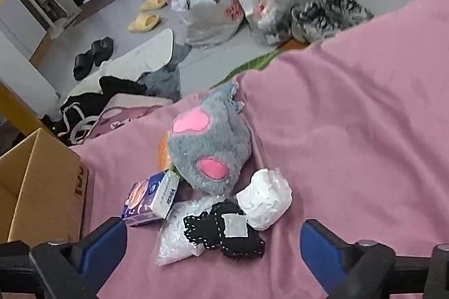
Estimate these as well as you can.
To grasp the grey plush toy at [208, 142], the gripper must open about 8.1 centimeters.
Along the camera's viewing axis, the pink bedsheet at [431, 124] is 27.6 centimeters out.
